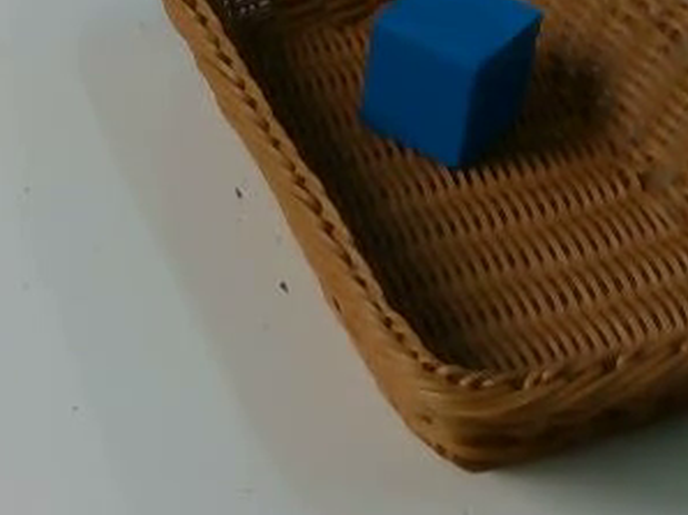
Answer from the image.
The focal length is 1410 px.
Straight-line distance, the basket located at (271,174) to the cube located at (449,61): 90 mm.
Measured from the camera, the basket located at (271,174) is 513 mm away.
The direct distance between the spot at pixel (513,61) and the spot at pixel (536,77) works out to 67 mm.
The direct distance between the spot at pixel (481,386) and the spot at pixel (439,165) works out to 174 mm.
From the spot at pixel (31,250) to the spot at pixel (476,506) it is 200 mm.
